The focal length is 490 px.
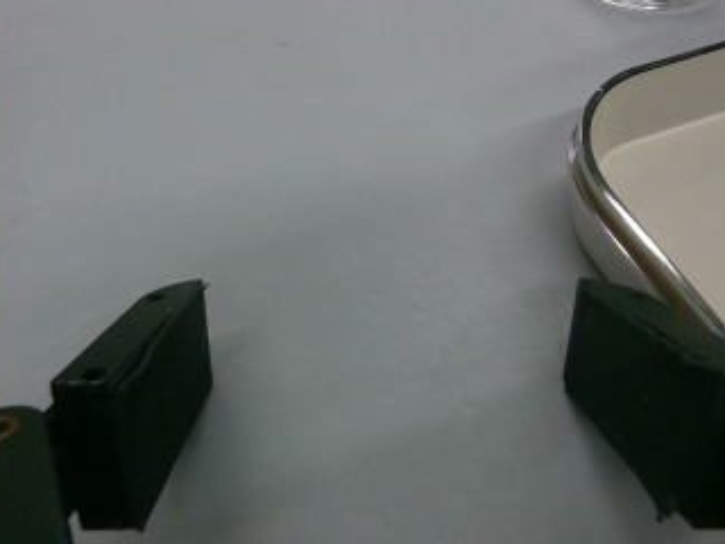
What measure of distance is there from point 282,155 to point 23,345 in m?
0.083

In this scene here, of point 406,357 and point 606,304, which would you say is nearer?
point 606,304

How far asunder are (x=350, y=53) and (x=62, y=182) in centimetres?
9.9

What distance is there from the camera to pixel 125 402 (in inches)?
2.51

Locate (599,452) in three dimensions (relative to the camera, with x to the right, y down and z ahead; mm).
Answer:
(50, 38, 105)

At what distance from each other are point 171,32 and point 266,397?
13.7 centimetres

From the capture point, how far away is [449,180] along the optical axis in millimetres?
140

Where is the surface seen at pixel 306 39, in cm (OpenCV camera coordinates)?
(-1.9, -8.1, 17.0)

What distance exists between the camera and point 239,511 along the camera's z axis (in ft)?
0.323

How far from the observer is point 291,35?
0.560ft

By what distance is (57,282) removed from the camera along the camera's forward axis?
0.123 m

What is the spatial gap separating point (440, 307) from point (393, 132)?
5.9 cm

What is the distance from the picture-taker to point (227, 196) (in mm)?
137

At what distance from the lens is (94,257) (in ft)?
0.416

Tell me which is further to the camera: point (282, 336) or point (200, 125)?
point (200, 125)

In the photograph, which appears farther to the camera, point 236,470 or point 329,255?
point 329,255

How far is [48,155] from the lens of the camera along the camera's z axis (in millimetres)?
144

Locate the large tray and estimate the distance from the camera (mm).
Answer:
(592, 191), 107 mm
